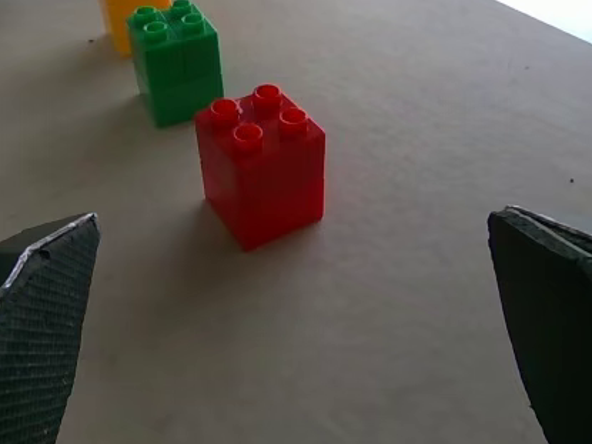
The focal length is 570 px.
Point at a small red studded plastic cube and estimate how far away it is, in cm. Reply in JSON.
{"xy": [261, 144], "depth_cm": 16.5}
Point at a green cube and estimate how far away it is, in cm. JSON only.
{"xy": [173, 40], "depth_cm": 21.9}
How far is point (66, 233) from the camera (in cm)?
8.9
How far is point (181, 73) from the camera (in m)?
0.227
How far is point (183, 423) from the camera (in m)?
0.141
